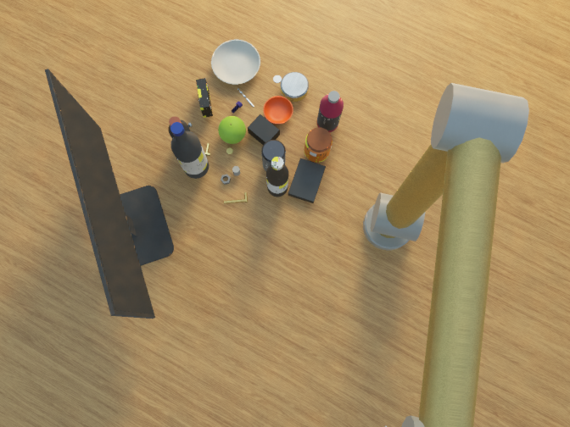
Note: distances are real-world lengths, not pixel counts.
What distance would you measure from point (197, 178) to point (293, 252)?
1.163 feet

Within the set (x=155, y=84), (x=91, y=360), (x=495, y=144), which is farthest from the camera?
(x=155, y=84)

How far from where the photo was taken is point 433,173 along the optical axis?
978mm

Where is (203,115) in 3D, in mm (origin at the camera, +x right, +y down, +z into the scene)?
(-245, -293, 1539)

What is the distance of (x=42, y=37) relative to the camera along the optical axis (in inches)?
63.22

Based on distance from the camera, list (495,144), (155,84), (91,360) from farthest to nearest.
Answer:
1. (155,84)
2. (91,360)
3. (495,144)

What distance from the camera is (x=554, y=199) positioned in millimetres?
1515

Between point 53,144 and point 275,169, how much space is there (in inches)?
28.04

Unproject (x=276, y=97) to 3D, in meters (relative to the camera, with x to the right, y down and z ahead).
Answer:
(-0.027, -0.346, 1.548)

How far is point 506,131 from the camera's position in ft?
2.608

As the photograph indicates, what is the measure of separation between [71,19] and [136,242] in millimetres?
763

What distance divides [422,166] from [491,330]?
2.177 ft

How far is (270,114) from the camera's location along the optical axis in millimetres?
1554

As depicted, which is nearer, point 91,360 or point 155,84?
point 91,360

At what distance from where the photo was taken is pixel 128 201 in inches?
58.49

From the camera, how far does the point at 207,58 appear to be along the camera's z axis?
1597mm

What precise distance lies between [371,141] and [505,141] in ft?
2.483

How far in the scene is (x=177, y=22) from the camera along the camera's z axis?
1.623 m

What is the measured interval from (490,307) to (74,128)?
3.839 ft

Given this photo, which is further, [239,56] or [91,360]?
[239,56]

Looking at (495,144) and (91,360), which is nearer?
(495,144)

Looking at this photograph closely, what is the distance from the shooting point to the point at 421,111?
61.74 inches

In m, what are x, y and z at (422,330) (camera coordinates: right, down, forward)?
(0.377, 0.321, 1.429)
